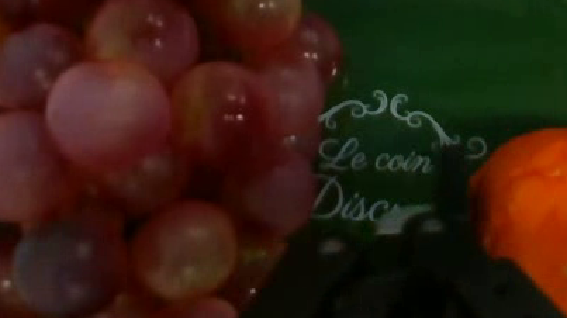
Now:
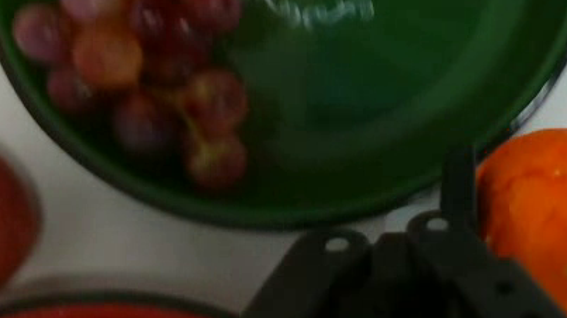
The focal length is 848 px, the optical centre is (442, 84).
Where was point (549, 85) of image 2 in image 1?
out of view
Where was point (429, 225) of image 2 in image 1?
on the gripper
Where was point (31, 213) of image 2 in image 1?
out of view
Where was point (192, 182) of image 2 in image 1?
out of view
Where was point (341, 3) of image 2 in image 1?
hidden
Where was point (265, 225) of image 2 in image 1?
out of view
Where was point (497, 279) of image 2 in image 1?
on the gripper
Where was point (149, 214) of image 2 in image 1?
out of view
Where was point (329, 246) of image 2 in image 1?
on the gripper
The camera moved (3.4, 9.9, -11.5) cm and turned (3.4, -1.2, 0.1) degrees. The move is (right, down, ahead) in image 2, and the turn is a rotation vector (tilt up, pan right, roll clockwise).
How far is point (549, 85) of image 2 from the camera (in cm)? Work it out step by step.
Match in image 1: out of view, so can't triangulate
Depth by eye ≈ 29.2 cm
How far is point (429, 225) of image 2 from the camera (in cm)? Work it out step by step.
Match in image 1: it moves with the camera, so can't triangulate
Depth by eye ≈ 14.5 cm
